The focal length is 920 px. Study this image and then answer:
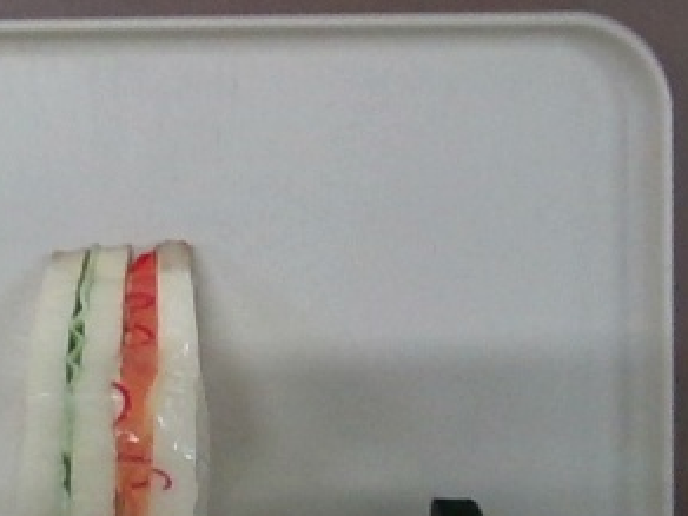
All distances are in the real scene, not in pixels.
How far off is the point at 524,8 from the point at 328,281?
11.6cm

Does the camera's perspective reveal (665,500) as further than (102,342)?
Yes

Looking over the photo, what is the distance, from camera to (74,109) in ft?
0.968

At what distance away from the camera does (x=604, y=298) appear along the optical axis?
32.8 centimetres

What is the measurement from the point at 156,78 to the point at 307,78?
51 millimetres

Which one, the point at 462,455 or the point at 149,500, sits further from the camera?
the point at 462,455

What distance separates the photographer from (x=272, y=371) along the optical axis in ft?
1.021

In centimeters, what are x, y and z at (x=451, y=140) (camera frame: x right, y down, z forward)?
(3.5, -4.0, 31.6)

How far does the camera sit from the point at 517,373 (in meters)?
0.325

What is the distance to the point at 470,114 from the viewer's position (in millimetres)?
317

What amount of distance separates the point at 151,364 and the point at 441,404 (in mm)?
105

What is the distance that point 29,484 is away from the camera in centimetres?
24.1

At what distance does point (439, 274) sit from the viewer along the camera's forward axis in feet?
1.044

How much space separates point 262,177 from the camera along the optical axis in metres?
0.306

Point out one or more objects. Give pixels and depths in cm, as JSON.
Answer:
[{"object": "tray", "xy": [420, 232], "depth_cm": 31.6}, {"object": "sandwich", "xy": [114, 488], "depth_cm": 24.3}]

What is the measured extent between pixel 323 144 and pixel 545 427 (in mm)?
124

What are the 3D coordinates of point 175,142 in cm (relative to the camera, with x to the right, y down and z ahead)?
(-5.7, -3.9, 30.1)
